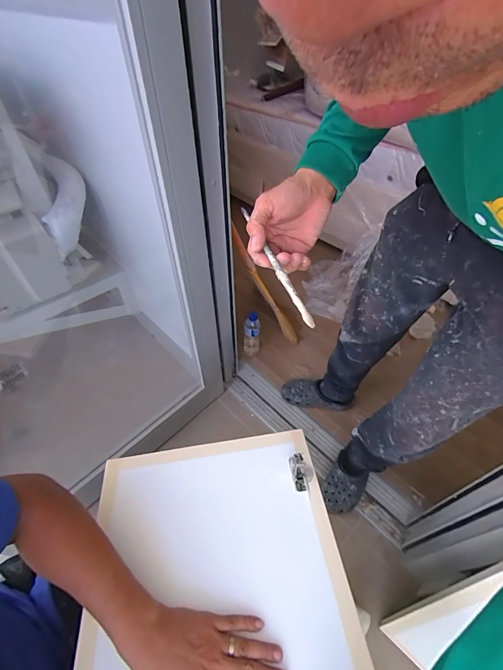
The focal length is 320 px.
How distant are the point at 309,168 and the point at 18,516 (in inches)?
22.32

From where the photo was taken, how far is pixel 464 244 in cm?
49.6

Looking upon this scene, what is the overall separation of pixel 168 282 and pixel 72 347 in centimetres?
47.4

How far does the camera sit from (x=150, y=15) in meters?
0.436

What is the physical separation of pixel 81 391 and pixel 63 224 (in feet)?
1.928

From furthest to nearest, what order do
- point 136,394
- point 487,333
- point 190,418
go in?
1. point 136,394
2. point 190,418
3. point 487,333

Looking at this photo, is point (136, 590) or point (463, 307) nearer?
point (136, 590)

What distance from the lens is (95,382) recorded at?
1.203 meters

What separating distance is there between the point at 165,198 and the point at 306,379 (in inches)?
31.07

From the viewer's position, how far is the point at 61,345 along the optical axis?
109.9cm

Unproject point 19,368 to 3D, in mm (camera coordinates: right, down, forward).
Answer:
(-925, 133, 1258)

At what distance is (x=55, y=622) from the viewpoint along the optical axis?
1.619 feet

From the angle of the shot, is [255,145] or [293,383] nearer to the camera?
[293,383]

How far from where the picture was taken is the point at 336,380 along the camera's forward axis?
3.400 feet

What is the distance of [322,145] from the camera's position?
0.378 meters

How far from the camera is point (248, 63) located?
161.7 cm

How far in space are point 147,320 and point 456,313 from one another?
113.6 centimetres

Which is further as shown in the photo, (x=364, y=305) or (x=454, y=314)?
(x=364, y=305)

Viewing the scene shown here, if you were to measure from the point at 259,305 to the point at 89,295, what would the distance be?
713 millimetres

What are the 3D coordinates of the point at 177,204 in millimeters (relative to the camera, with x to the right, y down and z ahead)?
(-146, -256, 622)

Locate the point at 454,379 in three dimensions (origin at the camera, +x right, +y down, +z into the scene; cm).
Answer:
(33.6, 7.4, 52.3)

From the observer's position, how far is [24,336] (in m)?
1.011

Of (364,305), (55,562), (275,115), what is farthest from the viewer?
(275,115)
